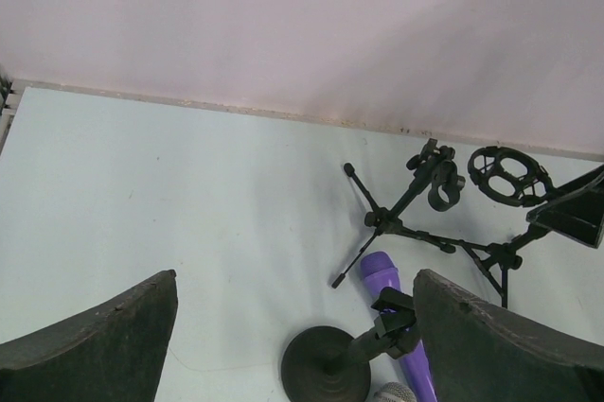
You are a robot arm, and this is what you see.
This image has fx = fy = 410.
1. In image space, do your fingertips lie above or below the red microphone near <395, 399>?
above
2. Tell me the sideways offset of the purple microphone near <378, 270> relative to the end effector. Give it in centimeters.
right 11 cm
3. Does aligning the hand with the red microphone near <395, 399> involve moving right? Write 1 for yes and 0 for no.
1
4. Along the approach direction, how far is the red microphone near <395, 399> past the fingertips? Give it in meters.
0.06 m
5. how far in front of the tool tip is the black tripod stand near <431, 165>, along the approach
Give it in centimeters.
27 cm
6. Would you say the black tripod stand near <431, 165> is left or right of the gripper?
right
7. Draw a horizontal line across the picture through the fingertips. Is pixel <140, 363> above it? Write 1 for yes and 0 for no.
0
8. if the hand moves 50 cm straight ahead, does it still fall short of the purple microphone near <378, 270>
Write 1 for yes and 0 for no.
0
